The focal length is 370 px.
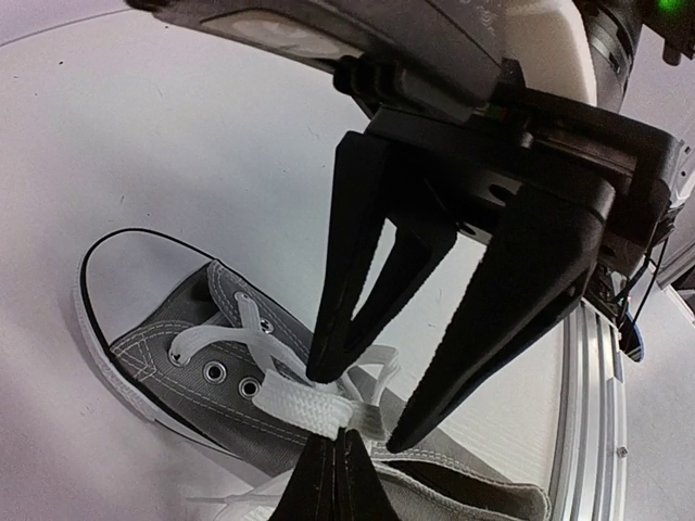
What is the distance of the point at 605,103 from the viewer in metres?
0.09

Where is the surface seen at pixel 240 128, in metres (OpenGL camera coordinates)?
(-0.090, 0.115, -0.318)

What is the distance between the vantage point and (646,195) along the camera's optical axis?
6.4 cm

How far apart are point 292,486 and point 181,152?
27.0 centimetres

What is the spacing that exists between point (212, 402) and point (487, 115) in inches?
5.57

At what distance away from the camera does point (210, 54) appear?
15.39 inches

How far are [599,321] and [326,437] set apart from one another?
1.337 feet

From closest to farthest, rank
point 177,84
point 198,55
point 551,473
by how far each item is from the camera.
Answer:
point 551,473
point 177,84
point 198,55

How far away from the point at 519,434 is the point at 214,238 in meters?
0.26

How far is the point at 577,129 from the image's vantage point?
2.90 inches

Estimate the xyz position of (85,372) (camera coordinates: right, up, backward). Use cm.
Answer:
(-12.8, -6.0, -15.1)

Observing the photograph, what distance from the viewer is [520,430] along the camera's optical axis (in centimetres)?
23.3

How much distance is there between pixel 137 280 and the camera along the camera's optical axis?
15.1cm

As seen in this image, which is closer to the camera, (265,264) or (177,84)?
(265,264)

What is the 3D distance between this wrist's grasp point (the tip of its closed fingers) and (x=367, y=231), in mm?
60

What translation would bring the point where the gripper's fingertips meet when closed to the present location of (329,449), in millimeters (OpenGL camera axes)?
(-2, 5, 13)

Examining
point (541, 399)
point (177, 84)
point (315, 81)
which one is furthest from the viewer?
point (315, 81)

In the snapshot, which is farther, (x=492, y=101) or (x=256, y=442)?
(x=256, y=442)

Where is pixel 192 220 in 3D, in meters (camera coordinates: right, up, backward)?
(-0.098, 0.022, -0.237)

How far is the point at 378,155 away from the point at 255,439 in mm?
117

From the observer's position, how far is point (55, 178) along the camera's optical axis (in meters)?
0.21

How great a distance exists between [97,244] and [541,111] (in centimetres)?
18.7

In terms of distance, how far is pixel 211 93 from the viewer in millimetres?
339

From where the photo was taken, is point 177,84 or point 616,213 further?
point 177,84

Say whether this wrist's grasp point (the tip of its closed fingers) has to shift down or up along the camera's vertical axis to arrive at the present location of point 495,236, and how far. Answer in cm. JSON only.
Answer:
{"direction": "up", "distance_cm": 5.6}

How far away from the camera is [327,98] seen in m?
0.42

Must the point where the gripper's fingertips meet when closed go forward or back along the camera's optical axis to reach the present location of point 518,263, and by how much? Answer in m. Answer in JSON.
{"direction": "back", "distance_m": 0.020}
